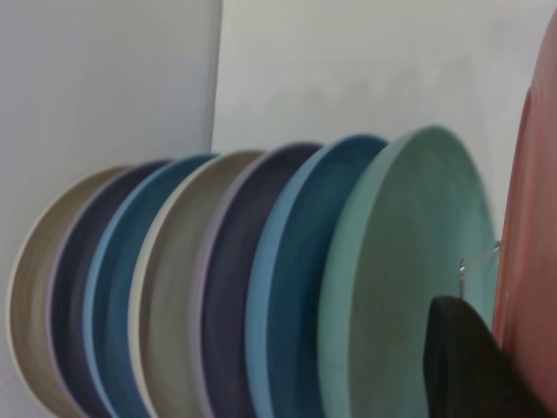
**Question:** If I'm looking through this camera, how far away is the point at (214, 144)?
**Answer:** about 0.662 meters

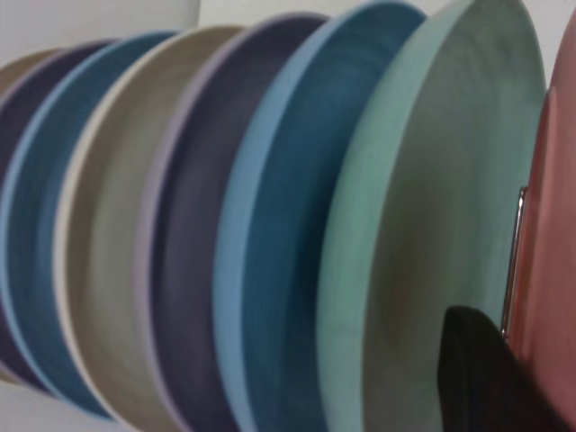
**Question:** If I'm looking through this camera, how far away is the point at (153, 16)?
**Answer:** about 0.588 meters

